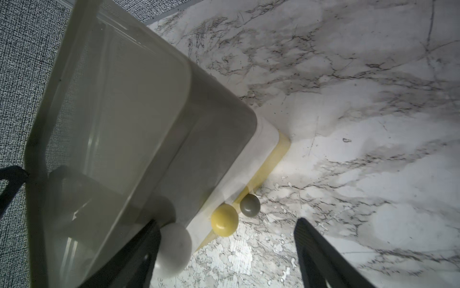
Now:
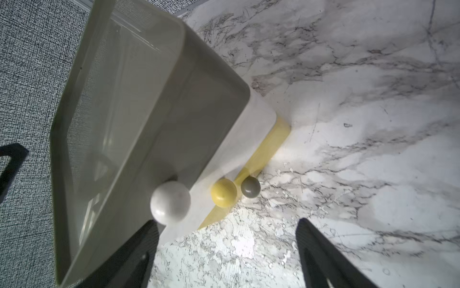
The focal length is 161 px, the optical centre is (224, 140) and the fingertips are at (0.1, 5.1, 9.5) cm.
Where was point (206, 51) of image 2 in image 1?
[212, 86]
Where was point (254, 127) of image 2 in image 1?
[258, 151]
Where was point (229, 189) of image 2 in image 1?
[230, 218]
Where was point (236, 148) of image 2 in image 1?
[238, 174]
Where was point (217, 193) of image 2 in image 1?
[218, 222]
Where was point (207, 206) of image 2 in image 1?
[205, 230]
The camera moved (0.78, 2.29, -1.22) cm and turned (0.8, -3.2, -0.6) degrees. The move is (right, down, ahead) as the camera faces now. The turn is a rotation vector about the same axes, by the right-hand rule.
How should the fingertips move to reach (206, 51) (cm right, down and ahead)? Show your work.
Match in image 1: (212, 86)
Lens distortion: small
Corrected for the turn = (212, 86) rotated by (-0.8, 3.2, 0.6) degrees = (222, 89)
Parallax in y = 89 − 51 = 38 px
Pixels from centre = 89 − 140 = -51 px
Depth = (focal length × move down − pixels from centre × move ahead) ÷ parallax = (161 × 2.29 − (-51) × (-1.22)) ÷ 38 = (368.69 − 62.22) ÷ 38 = 306.47 ÷ 38 = 8.1 cm
Right of the camera ≈ -0.9 cm
Down from the camera ≈ -4.1 cm
Offset = (right, down, depth) − fingertips = (-0.9, -4.1, 8.1) − (0.1, 5.1, 9.5) = (-1.0, -9.2, -1.4) cm
Is that point where the fingertips would close? no
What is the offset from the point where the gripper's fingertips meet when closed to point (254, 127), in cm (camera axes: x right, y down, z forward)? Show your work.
Match in image 1: (258, 151)
Lens distortion: small, but non-square pixels can throw off triangulation
Depth ≈ 16.1 cm
Right of the camera ≈ 3.1 cm
Down from the camera ≈ -1.1 cm
Offset = (right, down, depth) − fingertips = (3.1, -1.1, 16.1) − (0.1, 5.1, 9.5) = (3.0, -6.2, 6.6) cm
Is that point where the fingertips would close? no
